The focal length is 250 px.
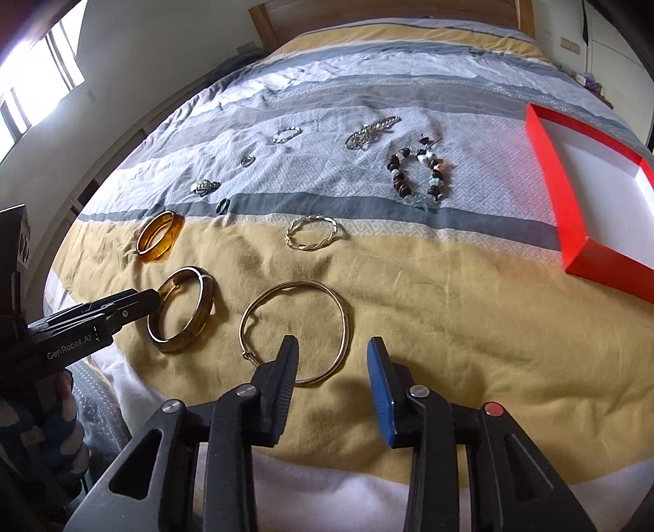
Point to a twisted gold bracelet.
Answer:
[313,233]

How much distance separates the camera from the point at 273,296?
16.4 cm

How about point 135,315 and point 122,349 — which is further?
point 122,349

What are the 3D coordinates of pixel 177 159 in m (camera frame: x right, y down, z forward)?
(-0.305, -0.234, 0.385)

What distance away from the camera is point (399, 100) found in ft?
0.949

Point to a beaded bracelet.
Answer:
[421, 176]

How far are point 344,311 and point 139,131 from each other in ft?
5.754

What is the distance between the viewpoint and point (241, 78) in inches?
33.84

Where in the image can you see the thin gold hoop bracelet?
(294, 332)

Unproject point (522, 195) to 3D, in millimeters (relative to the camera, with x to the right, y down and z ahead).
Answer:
(158, -69, 158)

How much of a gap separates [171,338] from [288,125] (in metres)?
0.308

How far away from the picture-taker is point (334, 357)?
0.446ft

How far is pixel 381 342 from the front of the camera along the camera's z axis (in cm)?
11.1

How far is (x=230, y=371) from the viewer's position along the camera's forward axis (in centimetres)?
14.1

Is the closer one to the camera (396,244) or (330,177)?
(396,244)

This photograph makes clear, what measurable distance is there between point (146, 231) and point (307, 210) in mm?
239

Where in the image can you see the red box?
(581, 229)

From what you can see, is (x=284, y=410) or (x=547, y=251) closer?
(x=284, y=410)

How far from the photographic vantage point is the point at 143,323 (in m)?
0.179

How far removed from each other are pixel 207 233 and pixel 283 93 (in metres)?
0.427

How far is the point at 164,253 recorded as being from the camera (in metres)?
0.234
